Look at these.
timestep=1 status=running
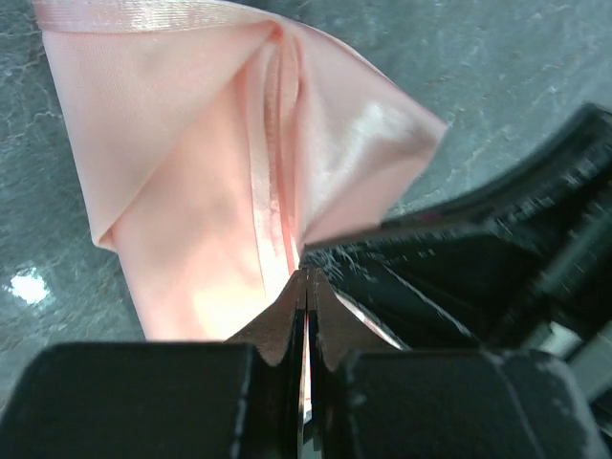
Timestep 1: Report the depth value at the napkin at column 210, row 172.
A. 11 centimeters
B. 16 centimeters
B
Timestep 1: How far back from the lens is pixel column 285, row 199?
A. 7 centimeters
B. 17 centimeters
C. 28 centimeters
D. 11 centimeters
B
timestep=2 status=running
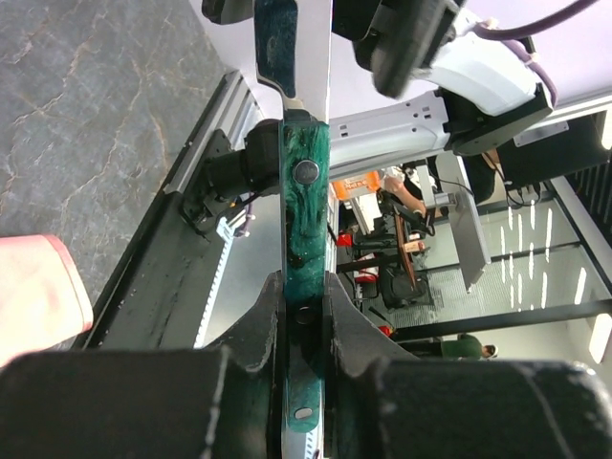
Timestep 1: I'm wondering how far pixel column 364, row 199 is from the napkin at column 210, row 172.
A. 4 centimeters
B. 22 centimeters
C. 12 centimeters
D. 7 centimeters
D
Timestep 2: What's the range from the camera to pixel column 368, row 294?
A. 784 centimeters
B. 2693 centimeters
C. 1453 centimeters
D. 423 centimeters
D
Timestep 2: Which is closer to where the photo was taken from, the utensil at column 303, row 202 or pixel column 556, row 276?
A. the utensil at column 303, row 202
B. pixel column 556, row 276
A
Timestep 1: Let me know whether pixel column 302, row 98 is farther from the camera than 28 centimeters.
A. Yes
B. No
B
